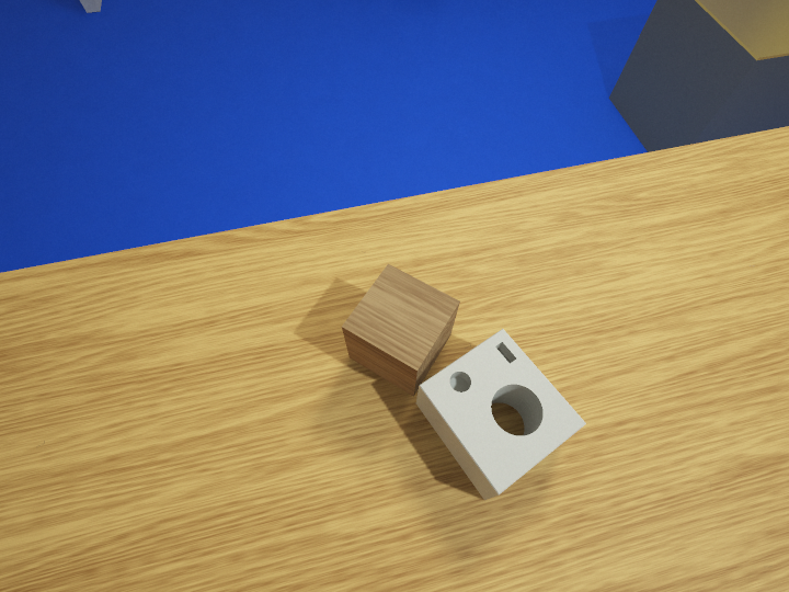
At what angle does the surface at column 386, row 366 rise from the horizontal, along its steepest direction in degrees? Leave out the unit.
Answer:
90
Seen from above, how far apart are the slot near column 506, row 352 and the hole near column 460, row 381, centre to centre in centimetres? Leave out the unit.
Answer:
3.0
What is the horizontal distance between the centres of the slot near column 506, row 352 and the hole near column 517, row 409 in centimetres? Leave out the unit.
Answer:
3.1
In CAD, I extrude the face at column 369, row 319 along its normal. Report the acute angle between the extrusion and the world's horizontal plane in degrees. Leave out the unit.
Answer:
90
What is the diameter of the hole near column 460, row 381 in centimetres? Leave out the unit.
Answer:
1.1
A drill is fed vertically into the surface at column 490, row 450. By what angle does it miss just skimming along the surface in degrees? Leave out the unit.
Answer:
90
